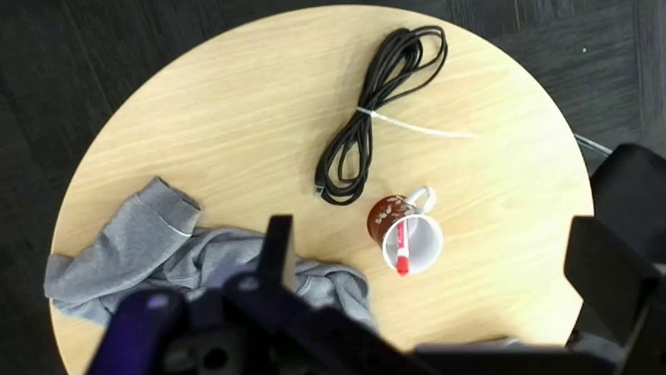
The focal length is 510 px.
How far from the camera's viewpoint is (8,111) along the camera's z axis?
1.31 meters

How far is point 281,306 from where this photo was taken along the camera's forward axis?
10.7 centimetres

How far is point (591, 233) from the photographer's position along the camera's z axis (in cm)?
14.5

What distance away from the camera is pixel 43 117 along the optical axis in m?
1.33

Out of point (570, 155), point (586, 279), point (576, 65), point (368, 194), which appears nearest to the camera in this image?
point (586, 279)

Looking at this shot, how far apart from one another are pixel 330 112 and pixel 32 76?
957 mm

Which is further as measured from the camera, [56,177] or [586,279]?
[56,177]

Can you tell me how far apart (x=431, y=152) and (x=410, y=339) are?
349 millimetres

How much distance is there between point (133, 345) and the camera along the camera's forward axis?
9.5 cm

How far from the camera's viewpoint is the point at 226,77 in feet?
2.31

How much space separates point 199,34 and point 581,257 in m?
1.34

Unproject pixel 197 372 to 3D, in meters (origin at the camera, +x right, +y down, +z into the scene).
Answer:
(-0.030, 0.041, 0.114)

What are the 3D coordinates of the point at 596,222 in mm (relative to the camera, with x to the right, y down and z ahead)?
(77, 10, 148)

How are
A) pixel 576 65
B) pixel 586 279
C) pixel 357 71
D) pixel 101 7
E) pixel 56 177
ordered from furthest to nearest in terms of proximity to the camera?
pixel 576 65 > pixel 56 177 > pixel 101 7 > pixel 357 71 > pixel 586 279

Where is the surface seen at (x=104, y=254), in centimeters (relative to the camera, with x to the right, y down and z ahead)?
(-32.1, 9.4, 71.4)

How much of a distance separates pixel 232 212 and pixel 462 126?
0.38 m

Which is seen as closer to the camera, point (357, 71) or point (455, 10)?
point (357, 71)

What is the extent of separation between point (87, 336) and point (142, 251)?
0.615 ft

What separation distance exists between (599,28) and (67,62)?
155.1cm

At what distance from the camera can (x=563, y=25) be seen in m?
1.54

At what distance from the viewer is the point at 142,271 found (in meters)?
0.71

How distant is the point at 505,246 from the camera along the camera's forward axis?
0.90 metres

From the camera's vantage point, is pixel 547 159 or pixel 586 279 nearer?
pixel 586 279
